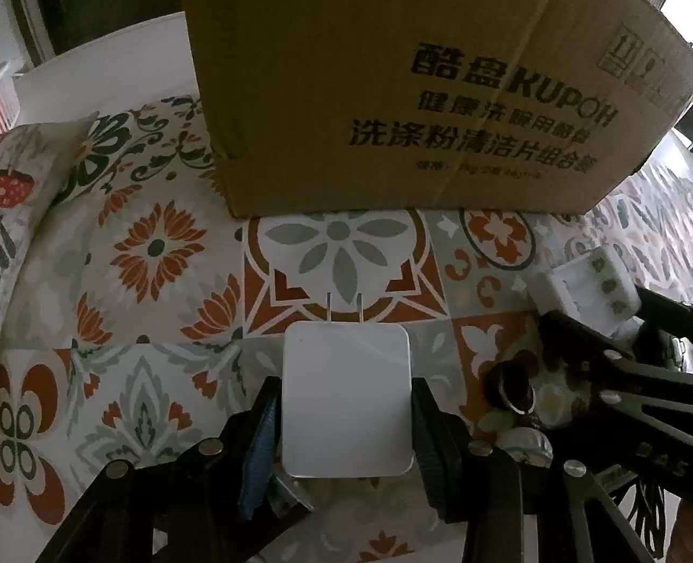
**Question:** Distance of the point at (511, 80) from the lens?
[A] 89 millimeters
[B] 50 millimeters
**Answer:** A

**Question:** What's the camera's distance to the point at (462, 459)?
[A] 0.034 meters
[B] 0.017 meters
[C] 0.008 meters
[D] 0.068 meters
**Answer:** D

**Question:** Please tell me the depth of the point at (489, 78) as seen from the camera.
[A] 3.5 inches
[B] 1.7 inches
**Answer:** A

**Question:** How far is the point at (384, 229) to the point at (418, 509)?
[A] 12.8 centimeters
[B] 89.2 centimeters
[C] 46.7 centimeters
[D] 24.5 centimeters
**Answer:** A

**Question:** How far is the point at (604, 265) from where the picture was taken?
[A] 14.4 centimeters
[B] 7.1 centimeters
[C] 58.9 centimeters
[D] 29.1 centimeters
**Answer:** A

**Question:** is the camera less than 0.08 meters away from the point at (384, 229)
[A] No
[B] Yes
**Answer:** A

